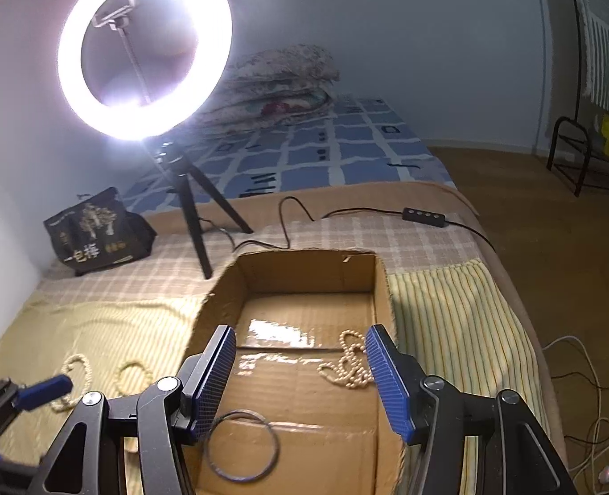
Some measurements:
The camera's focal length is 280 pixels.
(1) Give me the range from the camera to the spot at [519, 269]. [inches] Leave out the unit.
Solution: 28
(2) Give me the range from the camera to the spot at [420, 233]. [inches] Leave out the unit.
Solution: 15
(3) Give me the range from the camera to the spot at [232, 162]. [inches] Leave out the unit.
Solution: 31
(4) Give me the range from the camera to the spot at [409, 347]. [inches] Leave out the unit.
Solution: 10
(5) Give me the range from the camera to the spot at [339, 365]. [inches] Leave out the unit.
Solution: 10
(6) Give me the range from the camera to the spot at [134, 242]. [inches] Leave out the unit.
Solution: 17
